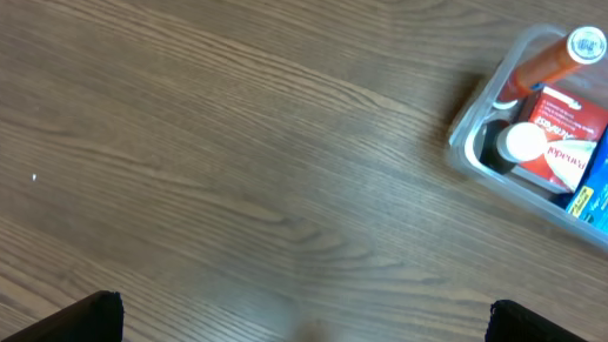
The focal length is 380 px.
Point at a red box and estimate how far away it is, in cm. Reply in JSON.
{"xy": [573, 119], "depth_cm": 36.6}
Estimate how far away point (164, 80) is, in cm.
42.7
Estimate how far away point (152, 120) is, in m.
0.427
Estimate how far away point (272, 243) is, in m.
0.416
